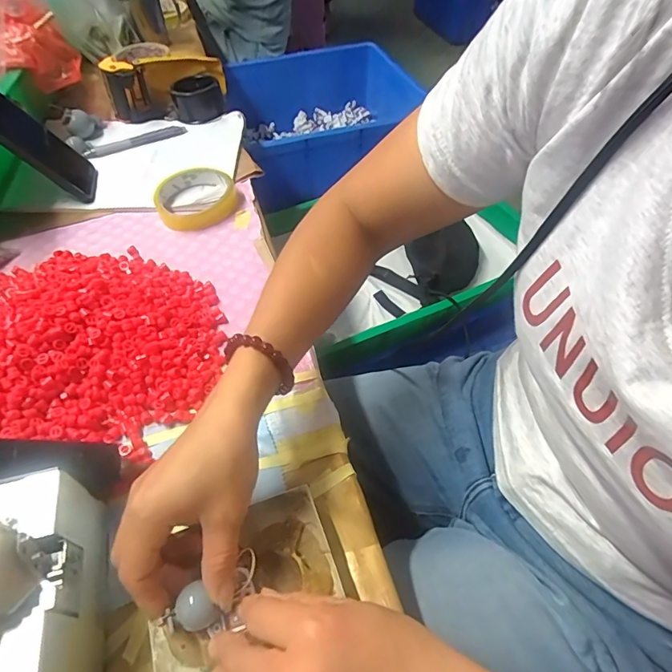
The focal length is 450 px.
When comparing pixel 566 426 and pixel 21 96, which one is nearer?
pixel 566 426

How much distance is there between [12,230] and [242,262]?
287mm

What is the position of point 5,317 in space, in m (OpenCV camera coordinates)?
(-0.290, -0.017, 0.394)

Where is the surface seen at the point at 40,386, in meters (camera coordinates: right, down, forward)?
(-0.238, 0.040, 0.362)

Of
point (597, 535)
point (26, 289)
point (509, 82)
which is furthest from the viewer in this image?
point (26, 289)

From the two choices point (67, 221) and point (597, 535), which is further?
point (67, 221)

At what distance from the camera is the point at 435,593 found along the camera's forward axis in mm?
348

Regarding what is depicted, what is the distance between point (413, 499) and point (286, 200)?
739 millimetres

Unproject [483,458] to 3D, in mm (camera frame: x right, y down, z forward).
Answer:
(135, 112, 410)

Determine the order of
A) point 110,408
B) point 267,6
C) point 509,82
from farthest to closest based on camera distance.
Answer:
1. point 267,6
2. point 110,408
3. point 509,82

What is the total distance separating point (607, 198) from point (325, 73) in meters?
1.37

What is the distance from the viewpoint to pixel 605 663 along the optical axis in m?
0.31

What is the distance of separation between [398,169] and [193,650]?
0.34 metres

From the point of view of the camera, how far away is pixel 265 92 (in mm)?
1281

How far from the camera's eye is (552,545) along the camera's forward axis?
0.34m

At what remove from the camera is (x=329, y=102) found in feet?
4.51

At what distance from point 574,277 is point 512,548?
0.25 meters

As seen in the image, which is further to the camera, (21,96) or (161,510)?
(21,96)

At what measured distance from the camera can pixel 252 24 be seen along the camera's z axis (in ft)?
4.44

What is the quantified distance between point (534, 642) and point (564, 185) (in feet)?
1.02

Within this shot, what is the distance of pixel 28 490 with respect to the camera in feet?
0.88

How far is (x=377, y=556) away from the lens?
0.31 meters

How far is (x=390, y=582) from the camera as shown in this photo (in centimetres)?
30.4
